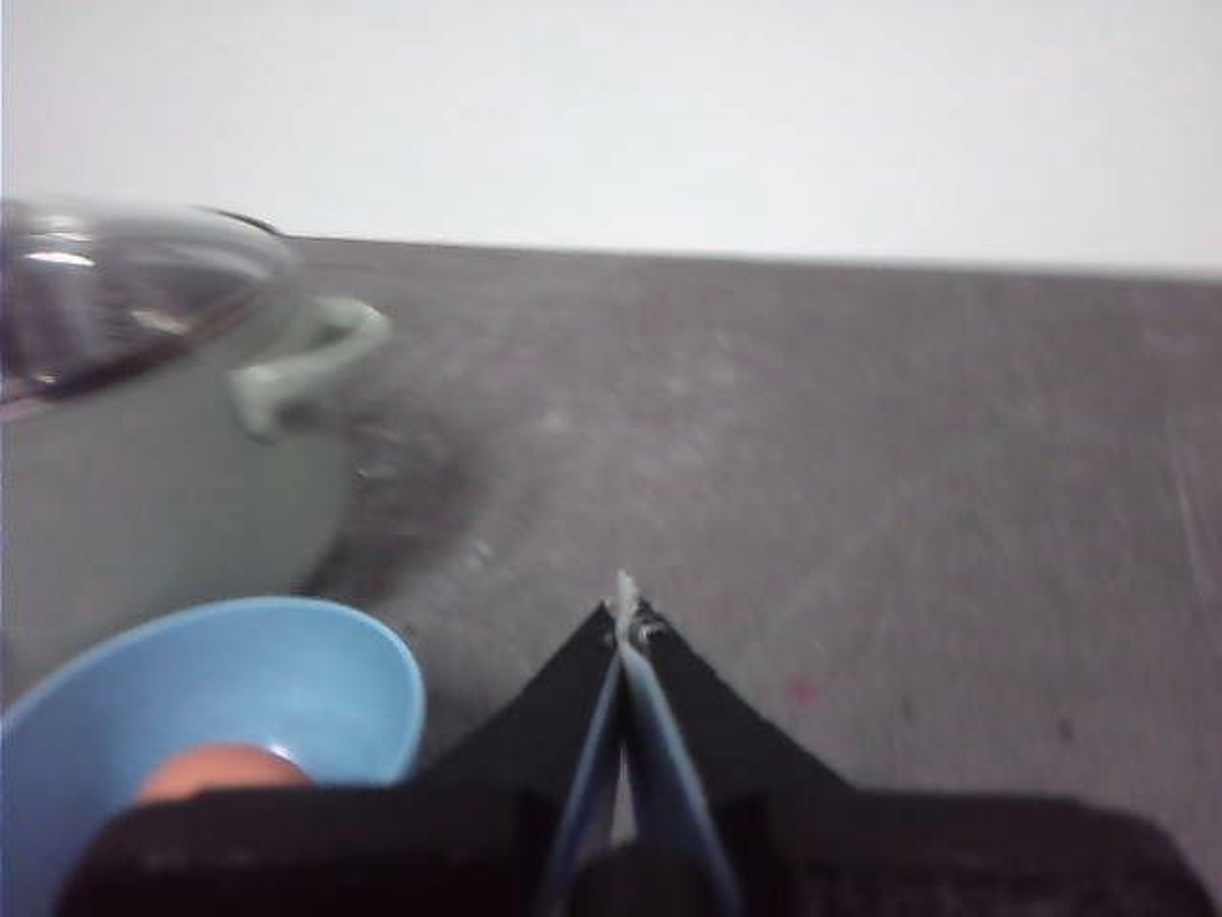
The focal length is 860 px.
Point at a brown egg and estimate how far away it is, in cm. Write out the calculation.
Position in the image: (226, 765)
Edge pixels: (147, 777), (289, 760)
Apparent size = √((289 − 147)² + (777 − 760)²) = 143 px
True size ≈ 4.0 cm
Distance = focal length × true size ÷ apparent size = 860 × 4.0 ÷ 143 = 24.1 cm
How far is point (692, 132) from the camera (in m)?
0.721
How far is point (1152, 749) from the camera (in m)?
0.294
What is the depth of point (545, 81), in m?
0.729
